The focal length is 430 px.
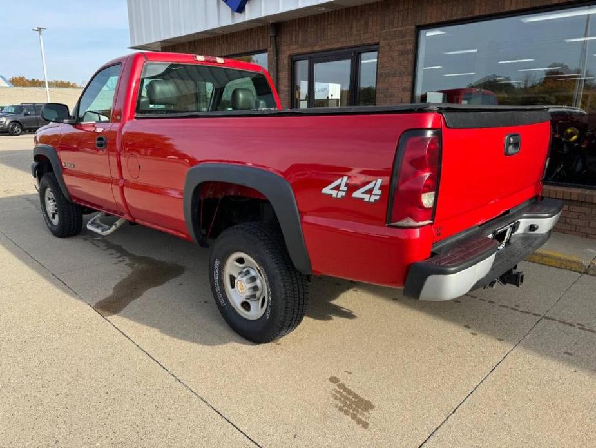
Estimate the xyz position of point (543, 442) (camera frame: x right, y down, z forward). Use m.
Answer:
(1.20, 1.07, 2.08)

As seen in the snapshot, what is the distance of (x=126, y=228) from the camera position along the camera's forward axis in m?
5.85

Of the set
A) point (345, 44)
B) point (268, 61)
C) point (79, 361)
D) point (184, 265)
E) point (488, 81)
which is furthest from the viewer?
point (268, 61)

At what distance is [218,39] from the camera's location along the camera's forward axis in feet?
32.7

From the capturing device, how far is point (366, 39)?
697 cm

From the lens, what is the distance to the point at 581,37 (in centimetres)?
514

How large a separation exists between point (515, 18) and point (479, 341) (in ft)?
15.3

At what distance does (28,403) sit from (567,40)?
650 centimetres

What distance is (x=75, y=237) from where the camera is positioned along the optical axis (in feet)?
17.6

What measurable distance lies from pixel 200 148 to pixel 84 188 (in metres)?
2.19

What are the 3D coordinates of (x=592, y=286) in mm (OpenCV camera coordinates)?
(2722, 575, 3938)

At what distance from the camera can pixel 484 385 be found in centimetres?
251

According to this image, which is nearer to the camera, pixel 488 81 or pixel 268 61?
pixel 488 81

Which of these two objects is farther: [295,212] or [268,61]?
[268,61]

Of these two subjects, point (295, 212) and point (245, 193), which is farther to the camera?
point (245, 193)

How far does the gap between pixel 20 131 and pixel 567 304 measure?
92.0ft

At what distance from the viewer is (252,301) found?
2.93 m

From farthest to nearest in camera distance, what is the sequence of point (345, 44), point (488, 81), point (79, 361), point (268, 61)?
1. point (268, 61)
2. point (345, 44)
3. point (488, 81)
4. point (79, 361)

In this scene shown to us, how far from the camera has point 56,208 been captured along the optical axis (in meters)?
5.33

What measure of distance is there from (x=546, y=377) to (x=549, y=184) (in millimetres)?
3728

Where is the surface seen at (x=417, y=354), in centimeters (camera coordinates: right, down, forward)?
(79, 87, 283)

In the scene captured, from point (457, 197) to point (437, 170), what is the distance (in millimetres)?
334

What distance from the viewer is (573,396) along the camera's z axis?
2.41 m
